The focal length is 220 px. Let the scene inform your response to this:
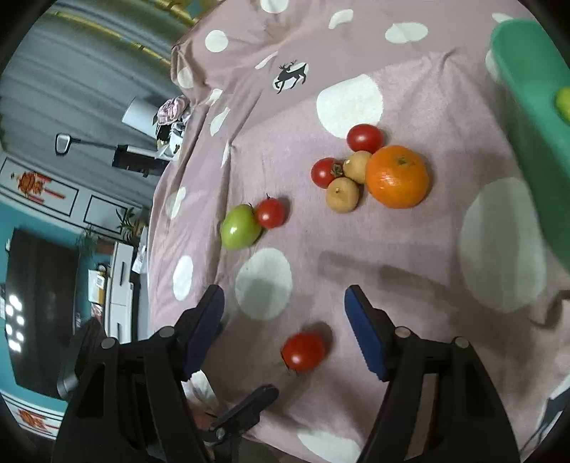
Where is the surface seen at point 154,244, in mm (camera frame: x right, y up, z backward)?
(-279, -27, -403)

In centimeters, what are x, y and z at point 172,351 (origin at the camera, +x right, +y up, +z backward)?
(-4.1, -4.3, -6.2)

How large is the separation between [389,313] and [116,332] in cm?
215.8

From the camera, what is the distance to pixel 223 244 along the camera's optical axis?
0.231 metres

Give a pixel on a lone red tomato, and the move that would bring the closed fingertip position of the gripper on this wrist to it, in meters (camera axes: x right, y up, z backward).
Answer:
(304, 351), offset (0.011, -0.042, 0.001)

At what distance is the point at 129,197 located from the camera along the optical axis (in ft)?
5.950

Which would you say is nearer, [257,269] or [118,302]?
[257,269]

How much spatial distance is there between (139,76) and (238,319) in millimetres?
1243

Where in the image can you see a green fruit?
[239,227]

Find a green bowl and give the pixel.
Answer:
[534,117]

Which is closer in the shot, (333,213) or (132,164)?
(333,213)

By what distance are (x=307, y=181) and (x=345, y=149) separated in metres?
0.047

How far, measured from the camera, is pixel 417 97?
12.9 centimetres

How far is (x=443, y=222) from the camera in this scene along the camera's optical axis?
112 mm

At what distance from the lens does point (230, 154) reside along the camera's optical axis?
26.2 cm

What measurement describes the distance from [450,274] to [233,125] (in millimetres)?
361

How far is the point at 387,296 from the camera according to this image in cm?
12.6

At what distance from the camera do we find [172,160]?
46.5 cm

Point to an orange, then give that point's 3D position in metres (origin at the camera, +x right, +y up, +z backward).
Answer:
(397, 175), at (0.064, 0.032, -0.111)

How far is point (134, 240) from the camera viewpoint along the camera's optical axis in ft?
5.984

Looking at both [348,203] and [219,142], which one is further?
[219,142]
